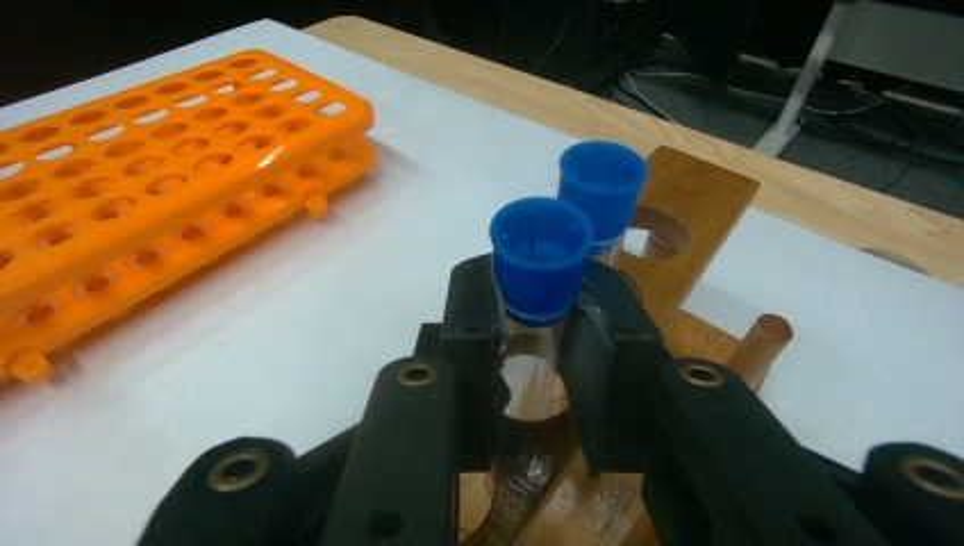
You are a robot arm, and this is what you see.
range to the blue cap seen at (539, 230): 8.0 centimetres
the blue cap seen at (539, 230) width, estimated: 1.5 centimetres
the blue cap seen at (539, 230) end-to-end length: 2.0 centimetres
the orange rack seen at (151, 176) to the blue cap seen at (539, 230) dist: 21.8 centimetres
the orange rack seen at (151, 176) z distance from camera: 22.3 centimetres
